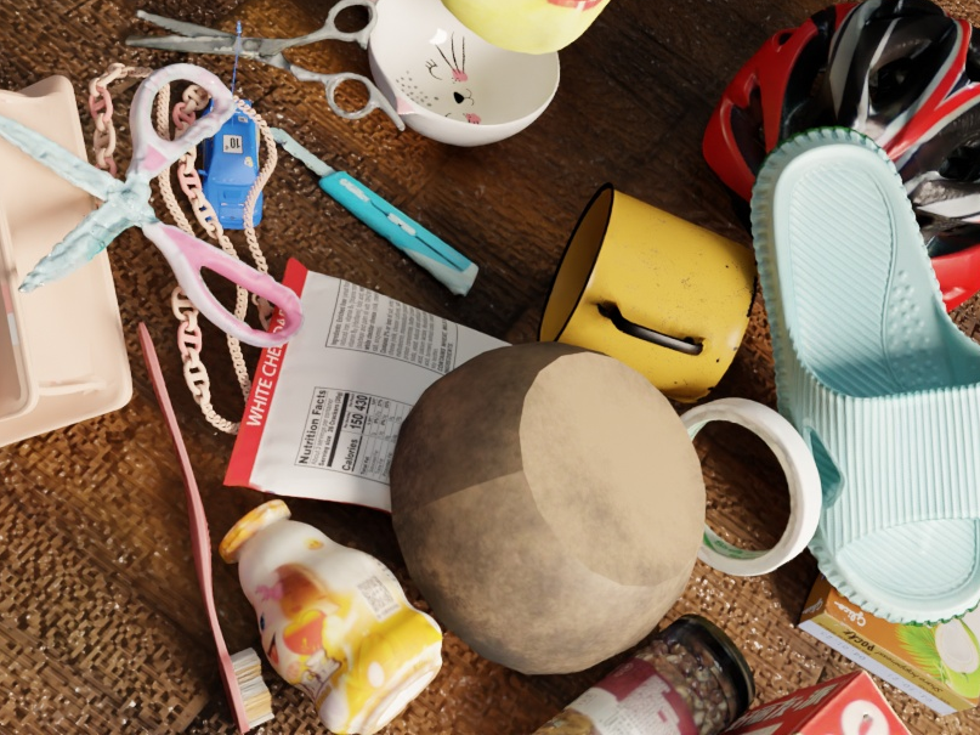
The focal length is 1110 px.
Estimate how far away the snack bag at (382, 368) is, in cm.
56.3
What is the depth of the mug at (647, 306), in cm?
61.3
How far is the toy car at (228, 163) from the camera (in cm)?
59.5
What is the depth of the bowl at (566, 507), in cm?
53.9
